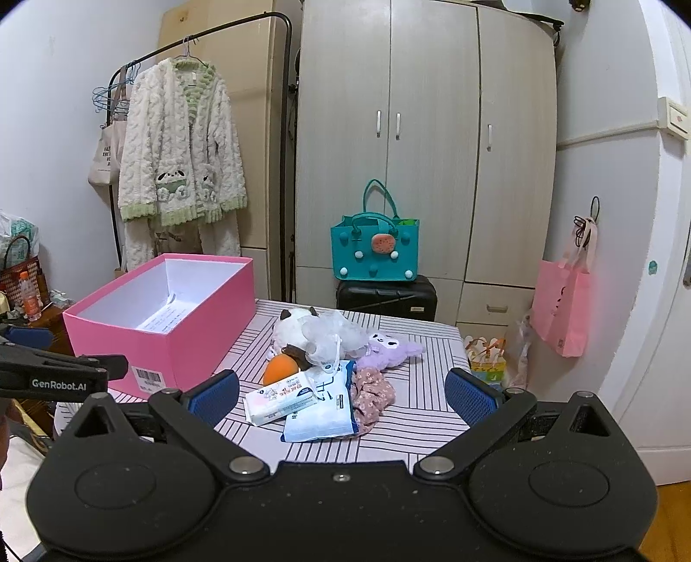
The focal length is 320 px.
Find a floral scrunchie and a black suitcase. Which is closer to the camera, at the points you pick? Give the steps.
Floral scrunchie: pixel (372, 395), depth ≈ 34.7 cm
Black suitcase: pixel (387, 298), depth ≈ 105.5 cm
Comparison: 34.7 < 105.5
Closer to the camera: floral scrunchie
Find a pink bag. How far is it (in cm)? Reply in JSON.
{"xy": [562, 307], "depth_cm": 82.3}
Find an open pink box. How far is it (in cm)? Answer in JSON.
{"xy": [172, 342], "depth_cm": 30.9}
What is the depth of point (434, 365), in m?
0.46
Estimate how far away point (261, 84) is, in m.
1.11
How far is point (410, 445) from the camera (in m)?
0.32
